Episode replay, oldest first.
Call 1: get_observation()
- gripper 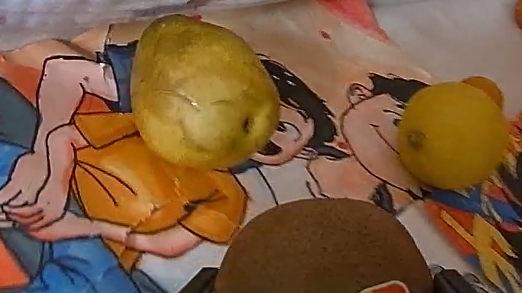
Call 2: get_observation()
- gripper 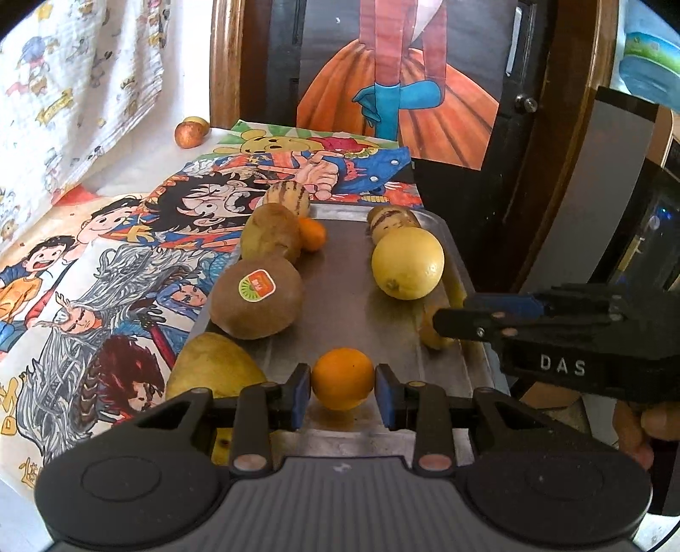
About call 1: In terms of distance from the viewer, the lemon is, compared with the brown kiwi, farther.
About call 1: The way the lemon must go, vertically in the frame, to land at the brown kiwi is down.
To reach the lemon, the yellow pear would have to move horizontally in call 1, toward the right.
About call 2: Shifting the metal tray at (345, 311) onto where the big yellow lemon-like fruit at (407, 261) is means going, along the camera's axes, 0.043 metres right, 0.035 metres up and 0.016 metres back.
